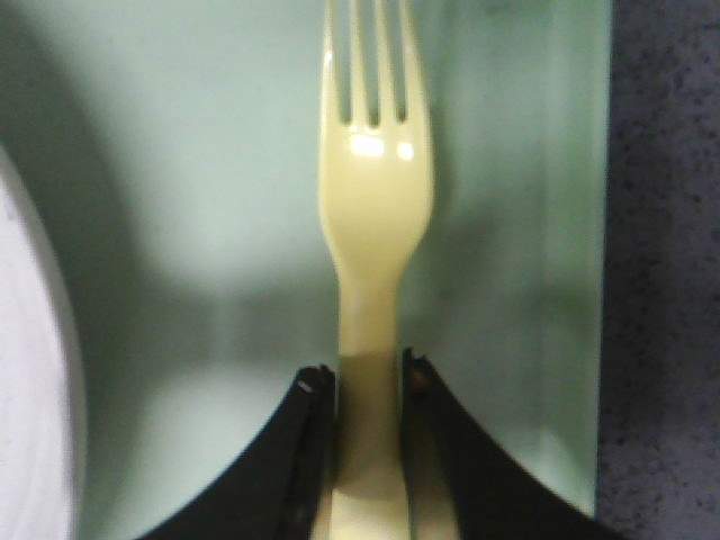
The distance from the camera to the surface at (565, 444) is 139 millimeters.
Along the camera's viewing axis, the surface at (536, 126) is 128 millimeters out.
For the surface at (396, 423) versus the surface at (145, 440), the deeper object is the surface at (145, 440).
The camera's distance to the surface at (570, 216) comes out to 128 millimeters.
